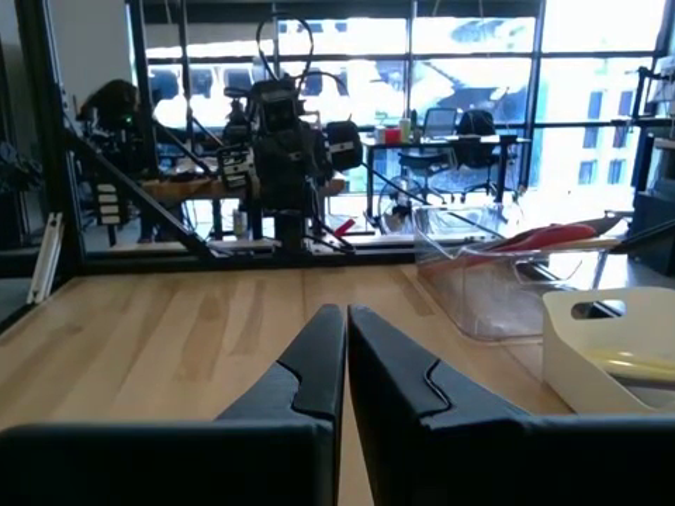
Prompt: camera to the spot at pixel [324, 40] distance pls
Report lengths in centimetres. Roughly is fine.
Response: About 373 cm.

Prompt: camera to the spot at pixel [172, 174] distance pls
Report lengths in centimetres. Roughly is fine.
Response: About 189 cm.

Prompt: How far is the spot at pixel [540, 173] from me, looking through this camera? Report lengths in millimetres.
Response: About 4373 mm.

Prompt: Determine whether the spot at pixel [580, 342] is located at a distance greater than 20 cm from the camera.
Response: Yep.

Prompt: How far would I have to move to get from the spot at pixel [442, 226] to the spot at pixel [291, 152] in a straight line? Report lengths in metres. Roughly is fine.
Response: About 0.28 m.

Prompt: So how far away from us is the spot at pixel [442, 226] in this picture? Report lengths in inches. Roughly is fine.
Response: About 29 in.

